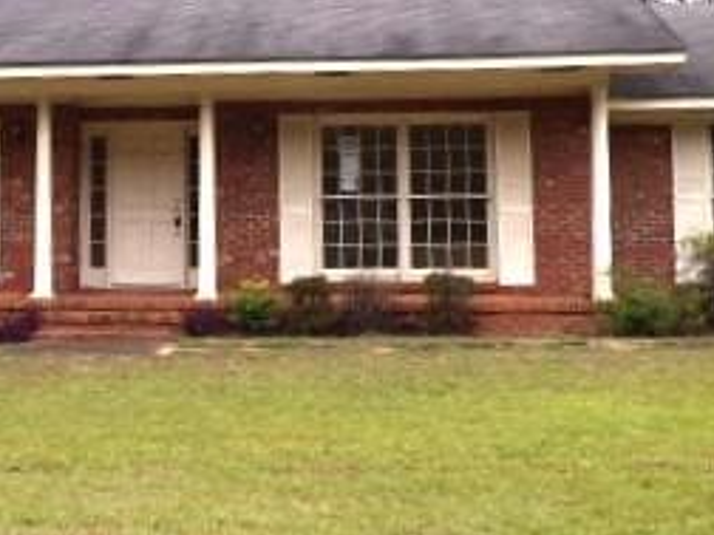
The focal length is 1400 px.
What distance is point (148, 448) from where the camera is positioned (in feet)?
27.7

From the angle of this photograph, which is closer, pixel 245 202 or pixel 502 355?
pixel 502 355

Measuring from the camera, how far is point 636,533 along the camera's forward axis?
6356 mm

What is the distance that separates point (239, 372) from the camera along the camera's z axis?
39.5ft

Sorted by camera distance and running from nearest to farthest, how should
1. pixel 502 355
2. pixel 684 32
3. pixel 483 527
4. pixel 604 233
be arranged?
1. pixel 483 527
2. pixel 502 355
3. pixel 604 233
4. pixel 684 32

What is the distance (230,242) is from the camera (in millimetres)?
16355

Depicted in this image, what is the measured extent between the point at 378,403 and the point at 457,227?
6.44 meters

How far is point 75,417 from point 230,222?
6.92m

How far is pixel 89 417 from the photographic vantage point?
379 inches

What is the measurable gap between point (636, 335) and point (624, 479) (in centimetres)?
768

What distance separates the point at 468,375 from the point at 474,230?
4911 millimetres

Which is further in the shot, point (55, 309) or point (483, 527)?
point (55, 309)

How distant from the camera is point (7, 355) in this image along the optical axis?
532 inches

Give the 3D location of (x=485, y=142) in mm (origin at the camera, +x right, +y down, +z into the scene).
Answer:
(1470, -1447, 16339)

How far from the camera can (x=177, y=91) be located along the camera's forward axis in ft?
52.0

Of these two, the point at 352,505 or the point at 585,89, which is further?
the point at 585,89

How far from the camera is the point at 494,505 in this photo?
22.6ft

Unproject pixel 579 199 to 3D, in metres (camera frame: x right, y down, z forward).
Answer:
(2.48, -0.78, 16.14)

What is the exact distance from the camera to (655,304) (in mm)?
14965

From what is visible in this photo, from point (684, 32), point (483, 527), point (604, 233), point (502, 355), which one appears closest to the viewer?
point (483, 527)

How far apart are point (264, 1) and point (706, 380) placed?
835cm

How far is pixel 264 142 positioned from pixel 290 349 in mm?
3487

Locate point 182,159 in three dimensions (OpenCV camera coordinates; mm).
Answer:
(-2101, -1297, 16742)
